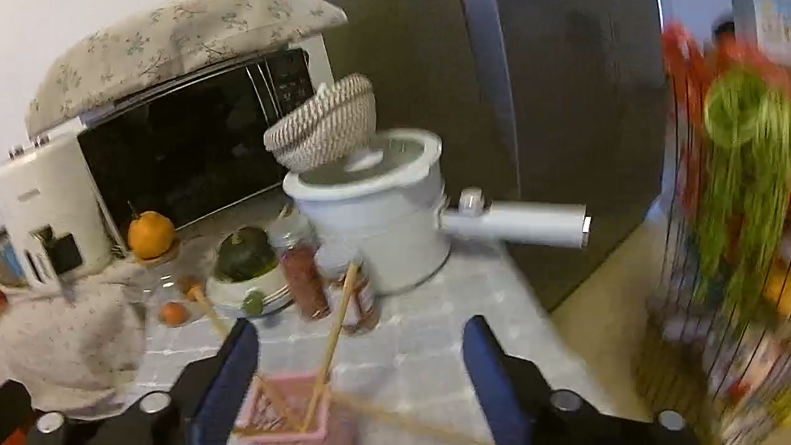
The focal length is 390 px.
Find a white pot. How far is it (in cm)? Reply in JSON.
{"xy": [380, 201], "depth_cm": 48.3}
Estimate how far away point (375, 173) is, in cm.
52.4
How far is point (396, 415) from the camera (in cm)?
38.5
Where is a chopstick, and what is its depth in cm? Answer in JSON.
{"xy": [313, 398], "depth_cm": 32.0}
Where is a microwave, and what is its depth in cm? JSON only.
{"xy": [180, 150], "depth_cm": 62.7}
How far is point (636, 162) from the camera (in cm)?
86.8
